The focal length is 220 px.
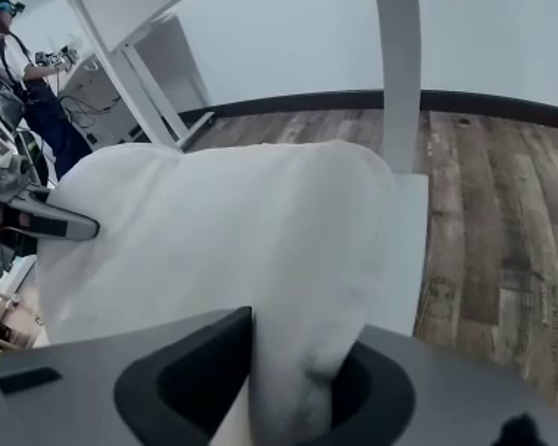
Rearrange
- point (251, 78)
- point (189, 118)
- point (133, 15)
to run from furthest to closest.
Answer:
1. point (189, 118)
2. point (251, 78)
3. point (133, 15)

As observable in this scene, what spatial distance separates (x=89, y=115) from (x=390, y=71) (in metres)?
2.461

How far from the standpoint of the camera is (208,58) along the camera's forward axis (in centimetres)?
112.7

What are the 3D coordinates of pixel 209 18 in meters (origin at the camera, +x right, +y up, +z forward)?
(-0.368, 1.112, 0.886)

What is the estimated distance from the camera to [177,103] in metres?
1.604

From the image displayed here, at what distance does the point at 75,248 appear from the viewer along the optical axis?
0.208m

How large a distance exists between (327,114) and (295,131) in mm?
209

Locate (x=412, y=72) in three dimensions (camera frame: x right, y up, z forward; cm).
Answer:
(9.6, 10.2, 12.3)

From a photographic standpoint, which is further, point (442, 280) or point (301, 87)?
point (301, 87)

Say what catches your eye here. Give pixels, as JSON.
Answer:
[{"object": "cushion", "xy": [233, 237]}]

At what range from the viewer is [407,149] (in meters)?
0.172

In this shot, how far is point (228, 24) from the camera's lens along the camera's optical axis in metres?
0.891

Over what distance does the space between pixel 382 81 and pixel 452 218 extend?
716mm

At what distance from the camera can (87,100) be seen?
1422mm

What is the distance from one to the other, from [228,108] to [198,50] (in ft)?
1.455

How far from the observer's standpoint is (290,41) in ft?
2.897

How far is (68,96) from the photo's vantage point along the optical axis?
127.1 centimetres

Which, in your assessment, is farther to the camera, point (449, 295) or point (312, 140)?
point (312, 140)
